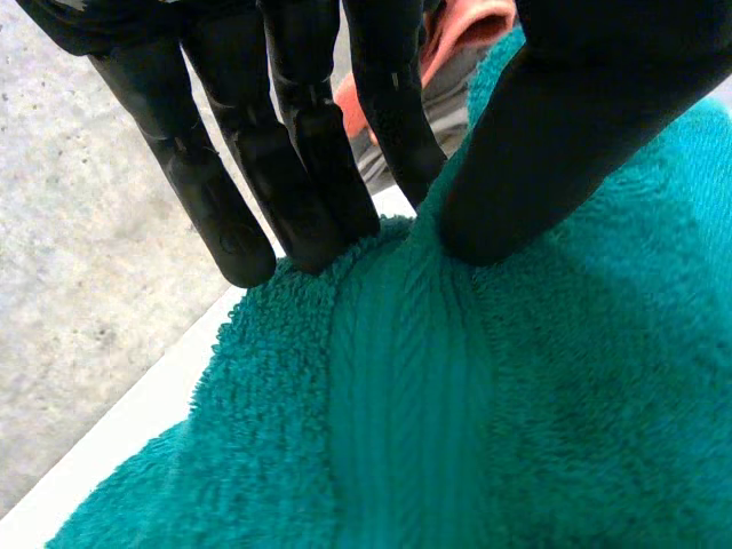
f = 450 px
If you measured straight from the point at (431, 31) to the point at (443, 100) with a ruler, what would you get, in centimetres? It's about 6.2cm.
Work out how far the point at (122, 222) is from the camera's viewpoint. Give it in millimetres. 622mm.
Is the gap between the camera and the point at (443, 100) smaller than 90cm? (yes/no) yes
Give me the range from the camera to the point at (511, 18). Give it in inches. Its depth is about 14.8in.
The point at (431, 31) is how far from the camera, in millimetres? Estimated at 394mm.
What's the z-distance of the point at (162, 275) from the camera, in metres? I'd estimate 0.642m.
